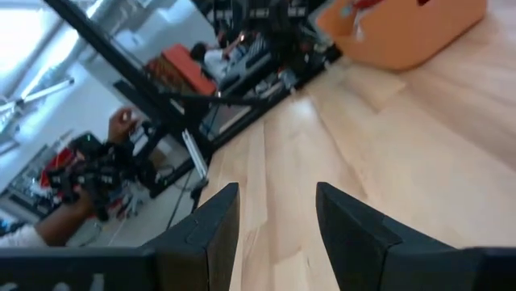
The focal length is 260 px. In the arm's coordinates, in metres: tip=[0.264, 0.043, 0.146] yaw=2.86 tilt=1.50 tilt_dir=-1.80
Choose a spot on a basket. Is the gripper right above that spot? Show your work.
Basket: pixel (403, 32)
Going straight down, the gripper lands: below the picture
Gap right in the picture ≈ 0.190 m
Gap up in the picture ≈ 0.314 m
Picture right, in the arm's axes = (cos(yaw), sin(yaw)) = (cos(2.86), sin(2.86)) = (-0.961, 0.278)
Picture up, in the arm's axes = (-sin(yaw), cos(yaw)) = (-0.278, -0.961)
Move = gap right × picture right + gap up × picture up = 0.190 × (-0.961, 0.278) + 0.314 × (-0.278, -0.961) = (-0.270, -0.249) m
Target = tip + move = (0.264, 0.043) + (-0.270, -0.249) = (-0.006, -0.206) m
Distance to move = √((-0.270)² + (-0.249)²) = 0.367 m
Lined up (within 0.02 m)? 0.367 ≥ 0.02, so no
